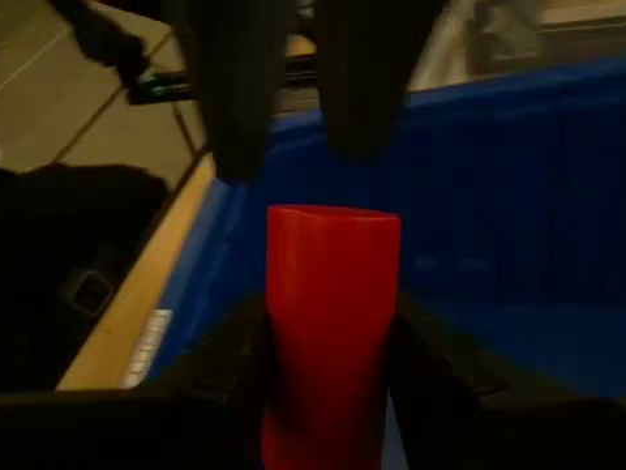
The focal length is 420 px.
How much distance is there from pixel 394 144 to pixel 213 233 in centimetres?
12.2

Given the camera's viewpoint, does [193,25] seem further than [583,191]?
No

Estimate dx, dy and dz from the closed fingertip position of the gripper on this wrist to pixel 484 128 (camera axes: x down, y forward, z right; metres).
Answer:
(-0.078, 0.129, 0.090)

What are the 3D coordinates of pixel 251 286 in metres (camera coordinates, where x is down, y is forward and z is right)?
(0.032, 0.263, -0.039)

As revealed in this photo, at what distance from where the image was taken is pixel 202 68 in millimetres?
117

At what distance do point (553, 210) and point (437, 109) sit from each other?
0.10m

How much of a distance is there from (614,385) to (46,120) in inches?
115.30

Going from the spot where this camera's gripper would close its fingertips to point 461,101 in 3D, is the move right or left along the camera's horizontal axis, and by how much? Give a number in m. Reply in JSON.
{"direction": "right", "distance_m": 0.077}

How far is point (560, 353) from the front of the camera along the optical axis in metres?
0.31

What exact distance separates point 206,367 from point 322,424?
0.04m

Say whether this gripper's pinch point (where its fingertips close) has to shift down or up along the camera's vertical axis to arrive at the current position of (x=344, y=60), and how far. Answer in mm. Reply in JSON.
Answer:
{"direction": "up", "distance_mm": 54}

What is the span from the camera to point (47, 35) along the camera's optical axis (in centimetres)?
338.6

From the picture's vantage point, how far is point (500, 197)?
0.877 feet

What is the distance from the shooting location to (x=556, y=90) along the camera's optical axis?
0.22m

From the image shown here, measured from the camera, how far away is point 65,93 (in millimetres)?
2617

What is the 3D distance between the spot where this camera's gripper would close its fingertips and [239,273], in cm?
15.3

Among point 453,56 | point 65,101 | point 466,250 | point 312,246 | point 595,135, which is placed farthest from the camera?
point 65,101

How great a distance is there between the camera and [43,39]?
3346 mm

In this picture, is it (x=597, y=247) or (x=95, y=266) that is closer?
(x=597, y=247)

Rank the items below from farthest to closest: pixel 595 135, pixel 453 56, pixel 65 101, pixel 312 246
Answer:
pixel 65 101 > pixel 453 56 > pixel 595 135 > pixel 312 246

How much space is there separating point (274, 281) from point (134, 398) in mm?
60

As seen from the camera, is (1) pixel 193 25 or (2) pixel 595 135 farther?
(2) pixel 595 135

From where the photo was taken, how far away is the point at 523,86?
222 millimetres

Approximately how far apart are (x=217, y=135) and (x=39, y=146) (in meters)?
2.64

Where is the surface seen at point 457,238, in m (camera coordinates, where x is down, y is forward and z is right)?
(0.002, 0.302, 0.101)

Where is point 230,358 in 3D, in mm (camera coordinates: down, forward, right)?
(20, 68, -14)

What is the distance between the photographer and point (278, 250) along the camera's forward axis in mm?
93
